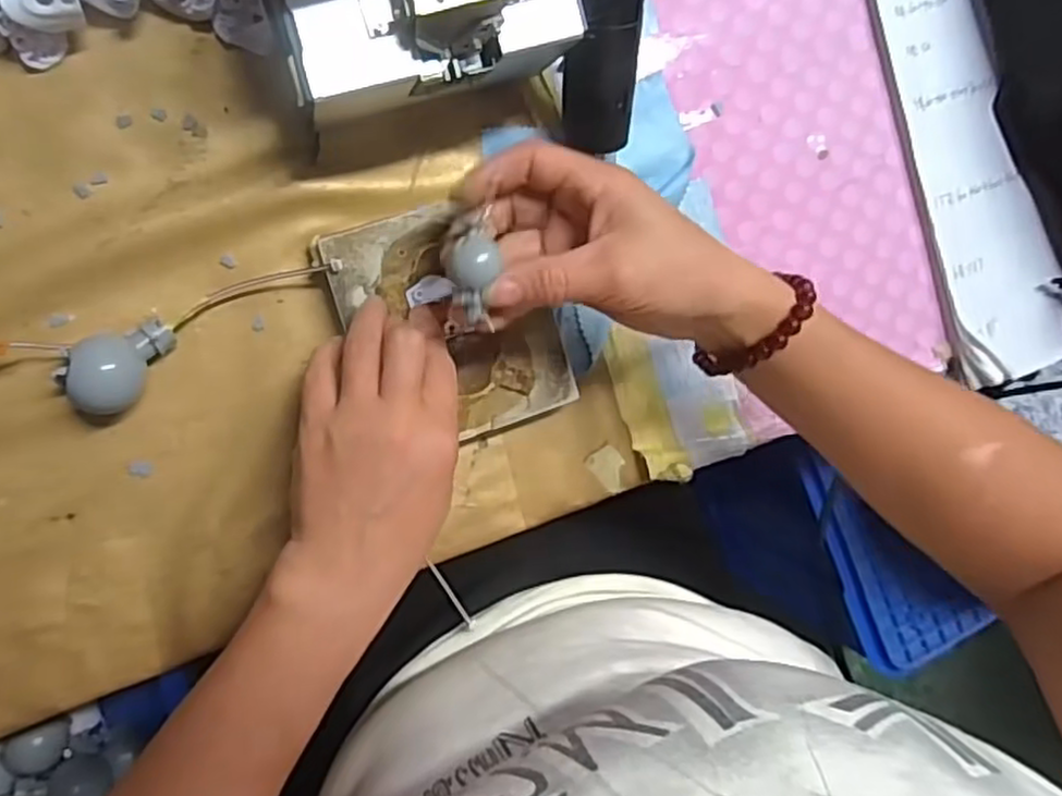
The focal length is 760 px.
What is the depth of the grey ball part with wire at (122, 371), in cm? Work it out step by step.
Edge pixels: (157, 320), (89, 422)
True size ~ 5.8 cm
Apparent size = sqrt((157 - 89)**2 + (422 - 320)**2) = 123 px
Distance from the camera = focal length * true size / apparent size = 760 * 5.8 / 123 = 35.8 cm
